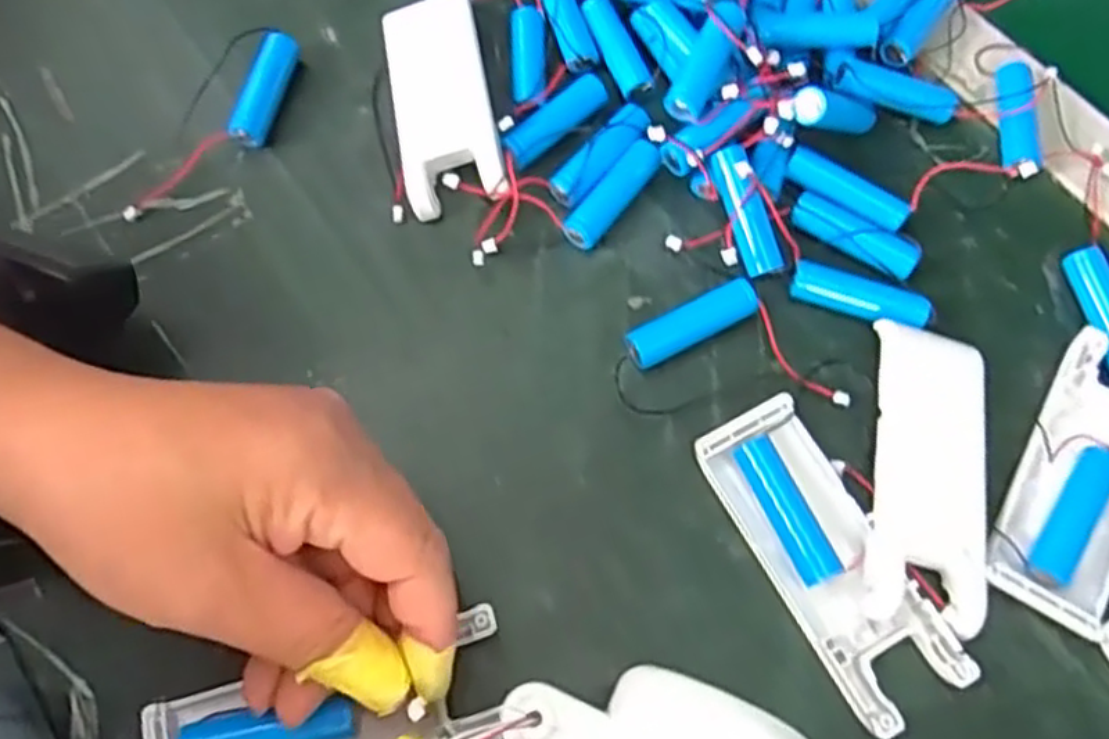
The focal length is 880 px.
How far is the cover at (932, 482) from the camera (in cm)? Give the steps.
Edges: (961, 342), (961, 642)
True size ≈ 10.2 cm
Size in pixels = 642 - 342 = 300 px
Distance = focal length * true size / size in pixels = 880 * 10.2 / 300 = 29.9 cm
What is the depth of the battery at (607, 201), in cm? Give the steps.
Edges: (659, 145), (571, 243)
True size ≈ 5.2 cm
Size in pixels = sqrt((659 - 571)^2 + (243 - 145)^2) = 132 px
Distance = focal length * true size / size in pixels = 880 * 5.2 / 132 = 34.7 cm
